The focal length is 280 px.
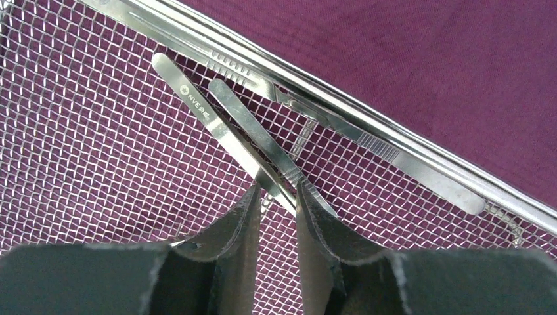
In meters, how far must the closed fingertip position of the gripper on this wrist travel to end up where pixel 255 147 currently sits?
0.025

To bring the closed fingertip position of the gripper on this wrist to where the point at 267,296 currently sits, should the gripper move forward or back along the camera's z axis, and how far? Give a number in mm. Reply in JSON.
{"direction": "forward", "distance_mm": 37}

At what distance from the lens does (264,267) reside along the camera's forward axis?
0.583ft

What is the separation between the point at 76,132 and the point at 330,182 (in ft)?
0.456

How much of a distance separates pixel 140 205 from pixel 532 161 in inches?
8.64

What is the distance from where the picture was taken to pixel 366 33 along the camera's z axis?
0.431 feet

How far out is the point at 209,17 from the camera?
0.427ft

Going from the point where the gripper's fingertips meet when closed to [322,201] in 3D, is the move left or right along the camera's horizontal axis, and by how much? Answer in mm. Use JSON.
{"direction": "right", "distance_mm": 25}

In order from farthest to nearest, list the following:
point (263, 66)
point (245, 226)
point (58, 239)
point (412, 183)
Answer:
point (58, 239) > point (412, 183) > point (263, 66) > point (245, 226)

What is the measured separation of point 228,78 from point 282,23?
36 millimetres

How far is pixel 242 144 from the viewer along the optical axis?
14.3cm

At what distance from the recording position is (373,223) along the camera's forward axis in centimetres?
16.4

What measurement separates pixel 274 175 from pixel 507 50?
5.00 inches

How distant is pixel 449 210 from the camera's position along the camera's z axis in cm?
16.0

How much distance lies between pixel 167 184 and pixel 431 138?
14.7cm

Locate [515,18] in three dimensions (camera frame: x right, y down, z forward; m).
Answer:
(0.106, -0.063, 0.127)

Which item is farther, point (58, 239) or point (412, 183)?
point (58, 239)

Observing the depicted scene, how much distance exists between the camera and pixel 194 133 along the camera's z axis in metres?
0.150

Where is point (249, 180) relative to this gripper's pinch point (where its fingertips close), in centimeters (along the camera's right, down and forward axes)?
(-1.6, -0.4, 0.8)

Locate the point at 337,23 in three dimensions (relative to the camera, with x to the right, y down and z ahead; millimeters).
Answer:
(26, -62, 131)

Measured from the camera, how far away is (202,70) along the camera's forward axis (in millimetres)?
138

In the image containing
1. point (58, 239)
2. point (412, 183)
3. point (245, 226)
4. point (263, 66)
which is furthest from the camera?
point (58, 239)

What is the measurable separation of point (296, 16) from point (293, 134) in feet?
0.183

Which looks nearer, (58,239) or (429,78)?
(429,78)

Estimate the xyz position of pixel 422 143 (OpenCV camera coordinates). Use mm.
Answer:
(73, -7, 146)

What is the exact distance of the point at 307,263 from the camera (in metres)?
0.088

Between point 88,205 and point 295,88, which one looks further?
point 88,205
